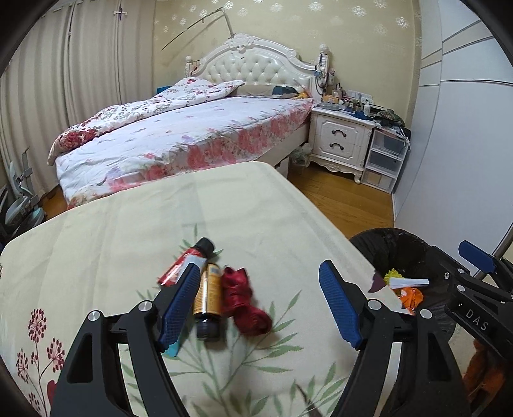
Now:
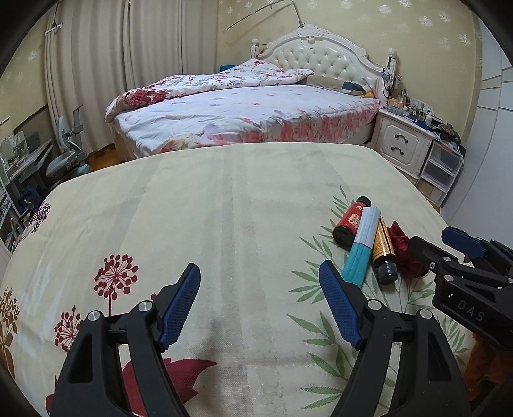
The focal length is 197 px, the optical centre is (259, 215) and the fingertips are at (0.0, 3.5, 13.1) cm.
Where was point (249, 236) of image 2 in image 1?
[102, 291]
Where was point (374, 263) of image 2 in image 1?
[196, 318]
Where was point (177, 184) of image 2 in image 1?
[70, 244]
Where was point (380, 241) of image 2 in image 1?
[202, 295]
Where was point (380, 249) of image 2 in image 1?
[199, 305]
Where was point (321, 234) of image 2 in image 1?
[154, 286]
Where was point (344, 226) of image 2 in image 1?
[162, 282]
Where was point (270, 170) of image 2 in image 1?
[135, 218]
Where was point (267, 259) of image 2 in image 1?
[111, 311]
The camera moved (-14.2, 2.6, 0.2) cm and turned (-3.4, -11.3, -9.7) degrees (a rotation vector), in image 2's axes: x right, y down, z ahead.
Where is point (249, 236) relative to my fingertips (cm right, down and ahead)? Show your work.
Match in image 1: (102, 291)
Lens distortion: too large to triangulate
Depth by eye ≈ 18.9 cm
Right of the camera = (x − centre x) × depth / focal length = (249 − 259) × 18.9 / 197 = -1.0 cm
Down from the camera = (y − centre y) × depth / focal length = (236 − 215) × 18.9 / 197 = 2.0 cm
Offset = (right, down, depth) − fingertips = (-1.0, 2.0, 18.9) − (0.0, 3.5, 13.1) = (-1.0, -1.5, 5.8) cm
Between the fingers? no
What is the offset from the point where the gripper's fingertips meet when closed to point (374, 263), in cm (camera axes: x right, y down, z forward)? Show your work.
Match in image 1: (196, 318)
Lens distortion: too large to triangulate
Depth by eye ≈ 15.5 cm
Right of the camera ≈ 10.5 cm
Down from the camera ≈ 4.4 cm
Offset = (right, down, depth) − fingertips = (10.5, 4.4, 15.5) − (0.0, 3.5, 13.1) = (10.5, 0.9, 2.4) cm
Between the fingers? no
